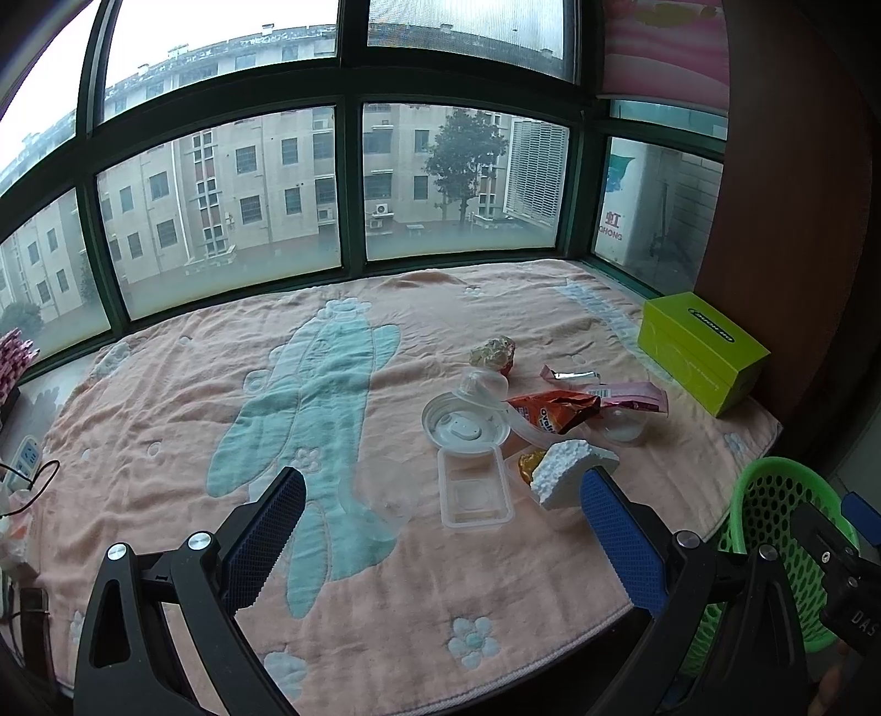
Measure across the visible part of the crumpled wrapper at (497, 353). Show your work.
Real size ~ 5.1 cm
Opposite edges: (475, 347), (514, 359)
Size in the image = sqrt((514 - 475)**2 + (359 - 347)**2) = 41 px
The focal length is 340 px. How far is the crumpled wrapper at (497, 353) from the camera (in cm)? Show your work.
Depth = focal length * real size / size in the image = 340 * 5.1 / 41 = 42.3 cm
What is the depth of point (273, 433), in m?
0.356
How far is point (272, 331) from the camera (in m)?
0.535
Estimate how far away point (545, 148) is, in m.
0.721
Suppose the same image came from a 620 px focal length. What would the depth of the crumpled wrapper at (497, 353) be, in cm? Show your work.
Depth = focal length * real size / size in the image = 620 * 5.1 / 41 = 77.1 cm
